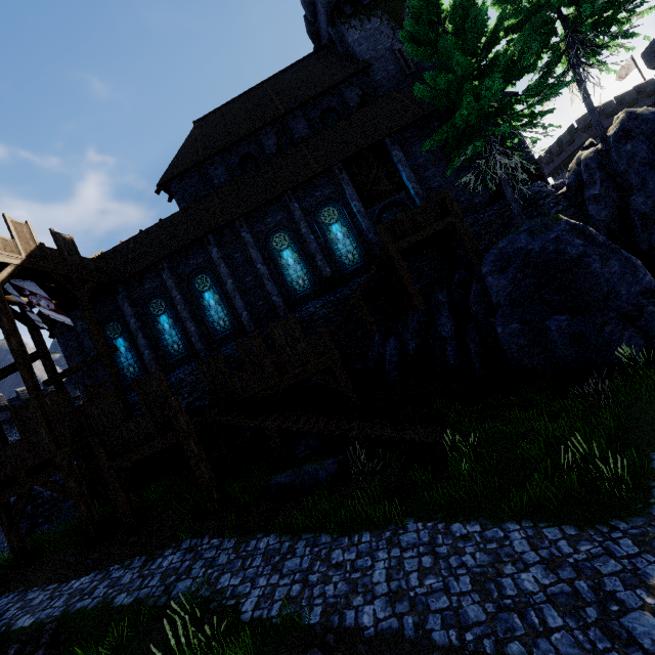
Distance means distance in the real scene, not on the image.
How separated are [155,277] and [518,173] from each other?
19.1m

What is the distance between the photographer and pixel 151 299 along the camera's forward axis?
18797 mm

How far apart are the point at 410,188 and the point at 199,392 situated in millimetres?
15447

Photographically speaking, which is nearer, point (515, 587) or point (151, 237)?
point (515, 587)

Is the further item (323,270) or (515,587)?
(323,270)

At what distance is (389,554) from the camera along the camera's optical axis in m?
7.13

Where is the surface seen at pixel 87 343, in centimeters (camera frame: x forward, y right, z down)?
(1864, -1366, 90)

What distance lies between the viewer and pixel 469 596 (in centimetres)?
559

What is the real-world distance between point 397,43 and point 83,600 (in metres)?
29.5

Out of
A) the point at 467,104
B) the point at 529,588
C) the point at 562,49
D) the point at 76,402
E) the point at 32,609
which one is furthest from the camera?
the point at 76,402

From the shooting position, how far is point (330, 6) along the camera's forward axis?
20781mm

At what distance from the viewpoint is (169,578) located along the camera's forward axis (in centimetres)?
843

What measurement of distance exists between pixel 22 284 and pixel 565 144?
5878cm

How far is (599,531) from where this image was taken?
19.8 ft

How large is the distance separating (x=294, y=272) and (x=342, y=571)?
1379cm

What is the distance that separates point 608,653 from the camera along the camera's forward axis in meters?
4.28

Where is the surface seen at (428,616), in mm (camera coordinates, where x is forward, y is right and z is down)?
(5445, 1676, 4807)

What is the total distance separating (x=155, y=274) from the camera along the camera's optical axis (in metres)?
18.7

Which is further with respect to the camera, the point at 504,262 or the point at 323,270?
the point at 323,270

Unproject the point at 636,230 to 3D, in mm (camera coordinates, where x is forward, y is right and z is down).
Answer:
(14375, 13544, -4245)

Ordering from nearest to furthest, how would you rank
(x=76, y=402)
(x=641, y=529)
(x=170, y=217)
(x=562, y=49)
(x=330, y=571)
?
(x=641, y=529)
(x=330, y=571)
(x=562, y=49)
(x=170, y=217)
(x=76, y=402)

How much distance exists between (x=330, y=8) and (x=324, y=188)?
13167 mm

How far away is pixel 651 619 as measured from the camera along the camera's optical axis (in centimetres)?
445
